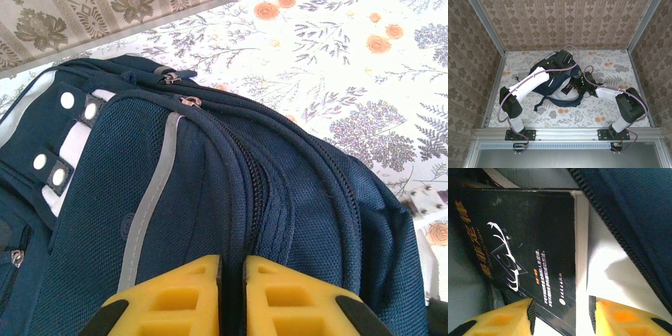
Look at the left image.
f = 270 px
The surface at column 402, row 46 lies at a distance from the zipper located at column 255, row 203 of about 45.7 cm.
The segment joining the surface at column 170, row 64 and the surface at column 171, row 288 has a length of 38.7 cm.
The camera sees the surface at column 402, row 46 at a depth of 41.3 cm.
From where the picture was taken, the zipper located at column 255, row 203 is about 9.4 cm away.
